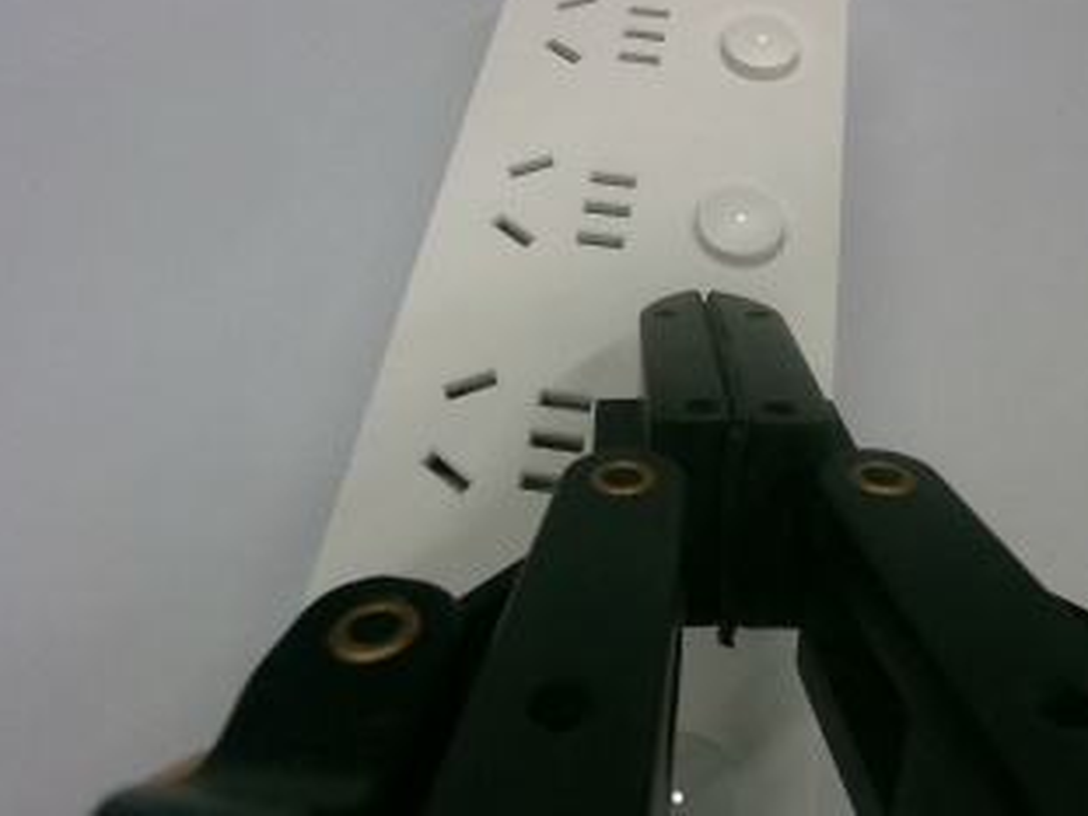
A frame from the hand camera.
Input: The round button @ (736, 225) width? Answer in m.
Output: 0.015 m
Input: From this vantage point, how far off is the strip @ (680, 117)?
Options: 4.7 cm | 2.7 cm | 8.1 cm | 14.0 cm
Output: 14.0 cm
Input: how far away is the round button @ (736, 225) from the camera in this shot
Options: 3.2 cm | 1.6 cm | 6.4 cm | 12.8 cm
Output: 12.8 cm
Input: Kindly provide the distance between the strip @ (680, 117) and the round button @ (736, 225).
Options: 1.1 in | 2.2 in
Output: 1.1 in
